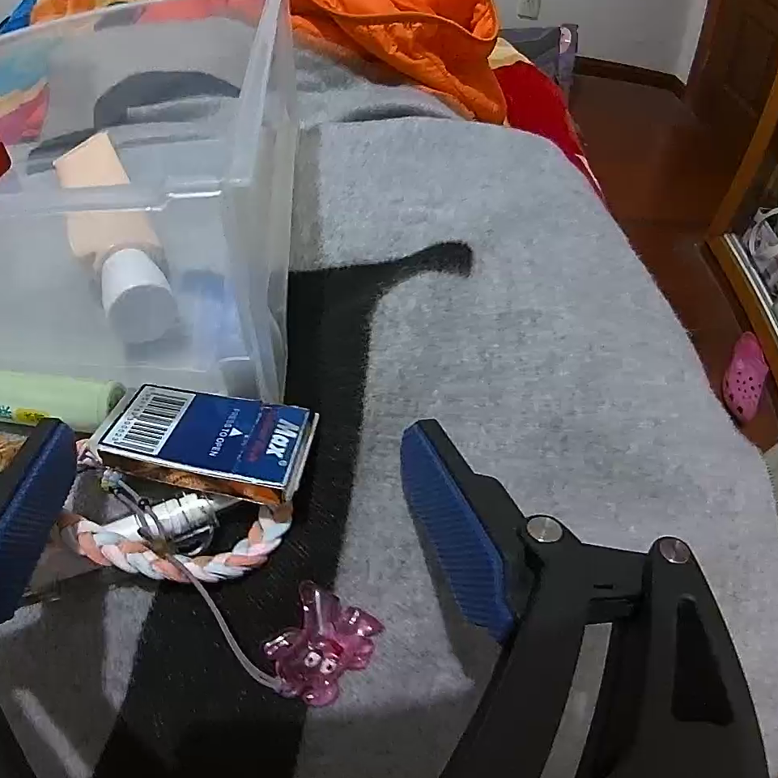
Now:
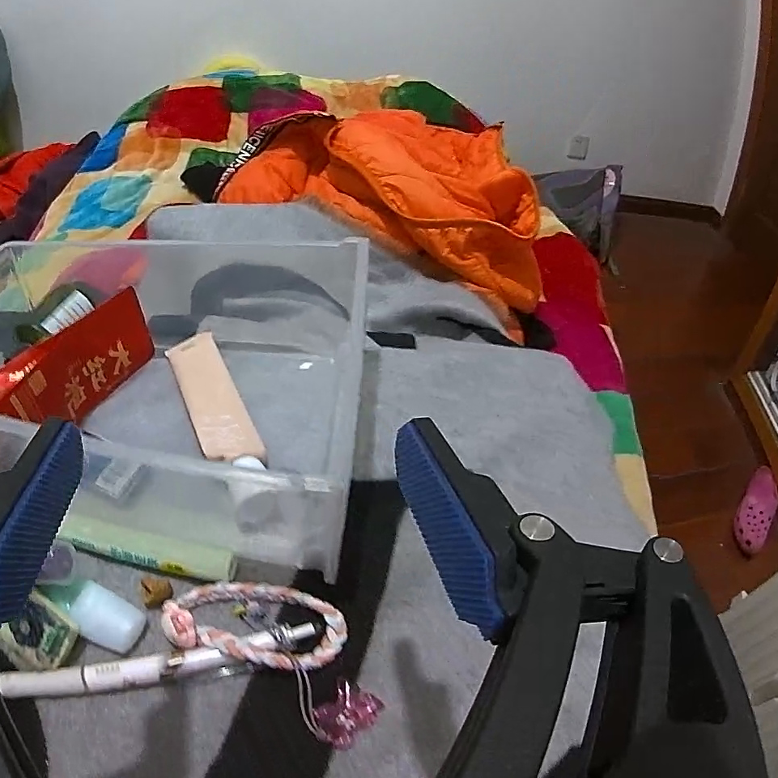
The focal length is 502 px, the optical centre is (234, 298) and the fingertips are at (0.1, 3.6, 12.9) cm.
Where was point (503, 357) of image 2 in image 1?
[476, 129]
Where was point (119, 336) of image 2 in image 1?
out of view
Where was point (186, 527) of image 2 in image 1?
[50, 356]
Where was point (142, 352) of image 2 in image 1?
out of view
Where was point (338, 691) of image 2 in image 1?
[301, 607]
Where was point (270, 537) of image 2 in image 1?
[171, 360]
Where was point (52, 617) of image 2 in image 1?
out of view
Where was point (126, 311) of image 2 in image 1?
out of view
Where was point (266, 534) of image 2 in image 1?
[164, 357]
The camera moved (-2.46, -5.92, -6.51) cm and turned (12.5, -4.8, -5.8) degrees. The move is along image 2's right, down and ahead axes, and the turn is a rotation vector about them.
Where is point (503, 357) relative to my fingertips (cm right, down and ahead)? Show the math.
Same point in image 1: (476, 129)
Lens distortion: too large to triangulate
Depth: about 28.3 cm
Right of the camera: about 17.1 cm
Down from the camera: about 3.7 cm
Offset = (right, down, depth) - fingertips = (17.1, 3.7, 28.3) - (0.1, 3.6, 12.9) = (17.0, 0.1, 15.4) cm
Would closing now pinch that exact spot? no
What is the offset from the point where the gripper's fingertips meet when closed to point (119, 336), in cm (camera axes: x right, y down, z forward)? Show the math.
Same point in image 1: out of view, so can't triangulate
Depth: about 29.7 cm
Right of the camera = (x - centre x) * depth / focal length = (119 - 234) * 29.7 / 502 = -6.8 cm
Down from the camera = (y - centre y) * depth / focal length = (336 - 298) * 29.7 / 502 = 2.2 cm
Offset = (right, down, depth) - fingertips = (-6.8, 2.2, 29.7) - (0.1, 3.6, 12.9) = (-6.9, -1.4, 16.8) cm
Would closing now pinch that exact spot? no
